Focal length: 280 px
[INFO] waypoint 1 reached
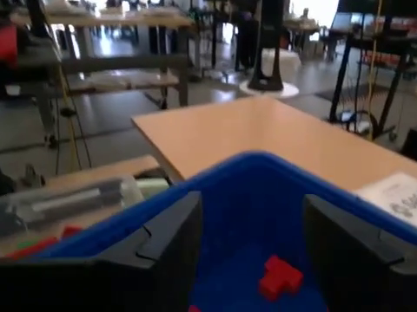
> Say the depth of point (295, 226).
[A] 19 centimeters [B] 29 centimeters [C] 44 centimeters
[C] 44 centimeters
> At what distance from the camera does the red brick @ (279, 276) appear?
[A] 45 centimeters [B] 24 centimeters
[A] 45 centimeters
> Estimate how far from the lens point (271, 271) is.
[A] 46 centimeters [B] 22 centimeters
[A] 46 centimeters
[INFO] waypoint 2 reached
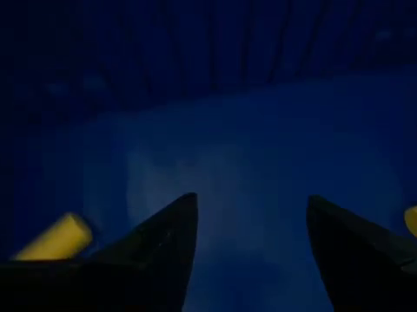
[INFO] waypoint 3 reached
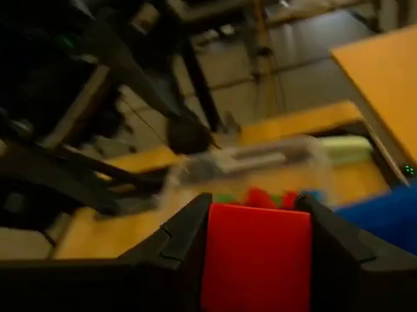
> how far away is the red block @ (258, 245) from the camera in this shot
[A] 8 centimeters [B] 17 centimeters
[A] 8 centimeters
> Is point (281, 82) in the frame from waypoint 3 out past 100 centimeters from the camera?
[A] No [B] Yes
[B] Yes
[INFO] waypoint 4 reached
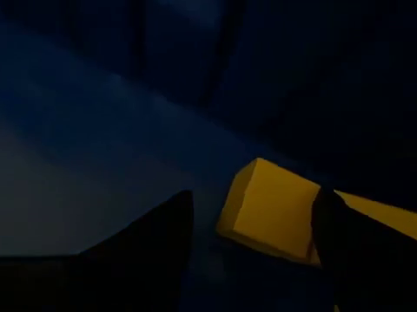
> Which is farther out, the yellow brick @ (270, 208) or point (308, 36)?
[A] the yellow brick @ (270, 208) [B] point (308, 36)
[A] the yellow brick @ (270, 208)
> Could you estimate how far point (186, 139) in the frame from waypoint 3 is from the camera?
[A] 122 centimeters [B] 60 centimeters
[B] 60 centimeters
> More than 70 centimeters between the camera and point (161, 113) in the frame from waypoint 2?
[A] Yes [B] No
[B] No
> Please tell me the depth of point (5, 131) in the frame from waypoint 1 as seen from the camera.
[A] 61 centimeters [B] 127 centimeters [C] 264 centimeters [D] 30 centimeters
[C] 264 centimeters
